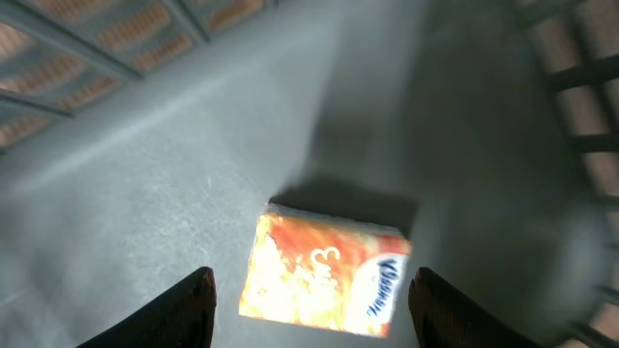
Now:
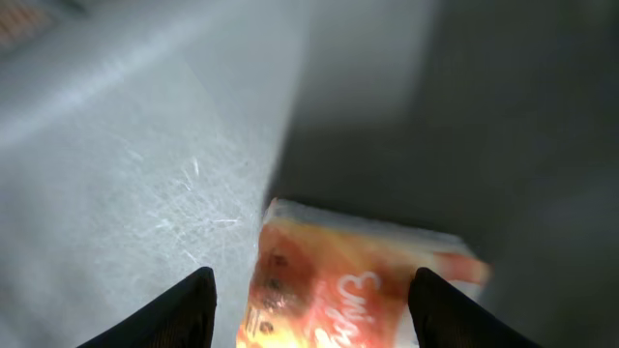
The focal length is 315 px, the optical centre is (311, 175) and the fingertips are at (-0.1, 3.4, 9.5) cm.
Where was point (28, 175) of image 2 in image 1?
[83, 189]
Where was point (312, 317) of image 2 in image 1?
[294, 280]
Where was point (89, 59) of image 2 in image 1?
[142, 106]
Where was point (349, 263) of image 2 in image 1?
[318, 242]
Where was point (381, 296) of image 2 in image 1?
[341, 264]
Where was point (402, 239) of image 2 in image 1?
[356, 227]
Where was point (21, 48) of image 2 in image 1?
[98, 102]
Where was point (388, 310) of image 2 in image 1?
[346, 274]
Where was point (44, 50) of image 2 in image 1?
[113, 103]
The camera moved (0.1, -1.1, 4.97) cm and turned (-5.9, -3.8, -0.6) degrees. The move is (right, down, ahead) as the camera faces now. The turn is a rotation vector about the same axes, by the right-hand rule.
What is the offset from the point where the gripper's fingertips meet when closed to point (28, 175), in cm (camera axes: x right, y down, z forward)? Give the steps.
Match in image 1: (83, 189)
Lens distortion: small
With the camera's turn undone = (83, 189) rotated by (5.9, 3.8, 0.6) degrees = (113, 154)
Disparity in x = 113 - 28 = 85 px
Pixels from centre = 113 - 311 = -198 px
Depth = (focal length * move right - pixels from centre * move ahead) / disparity = (315 * 0.1 - (-198) * 4.97) / 85 = (31.5 - (-984.06)) / 85 = 1015.56 / 85 = 11.9 cm
Right of the camera ~ -10.9 cm
Down from the camera ~ 0.0 cm
Offset = (right, down, depth) - fingertips = (-10.9, 0.0, 11.9) - (-0.1, 3.4, 9.5) = (-10.8, -3.4, 2.4) cm
Between the fingers? no
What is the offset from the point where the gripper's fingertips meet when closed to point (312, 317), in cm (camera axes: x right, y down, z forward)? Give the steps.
Match in image 1: (294, 280)
Lens distortion: small
With the camera's turn undone = (294, 280) rotated by (5.9, 3.8, 0.6) degrees = (314, 245)
Disparity in y = 245 - 317 = -72 px
Pixels from centre = 245 - 175 = 70 px
Depth = (focal length * move down - pixels from centre * move ahead) / disparity = (315 * (-1.1) - 70 * 4.97) / (-72) = (-346.5 - 347.9) / (-72) = -694.4 / (-72) = 9.6 cm
Right of the camera = (x - centre x) * depth / focal length = (312 - 311) * 9.6 / 315 = 0.0 cm
Down from the camera = (y - centre y) * depth / focal length = (317 - 175) * 9.6 / 315 = 4.3 cm
Offset = (right, down, depth) - fingertips = (0.0, 4.3, 9.6) - (-0.1, 3.4, 9.5) = (0.1, 0.9, 0.1) cm
Between the fingers? yes
